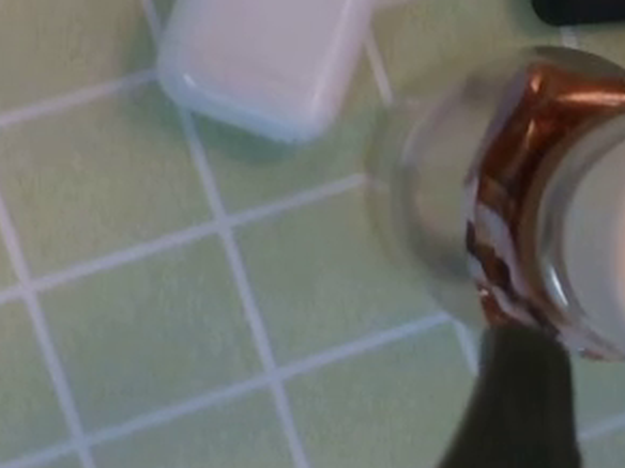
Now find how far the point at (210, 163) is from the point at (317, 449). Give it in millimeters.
75

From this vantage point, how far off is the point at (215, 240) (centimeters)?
31.6

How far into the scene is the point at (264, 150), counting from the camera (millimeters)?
314

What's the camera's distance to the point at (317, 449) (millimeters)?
322

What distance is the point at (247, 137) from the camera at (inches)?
12.3

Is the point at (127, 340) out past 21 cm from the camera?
Yep.

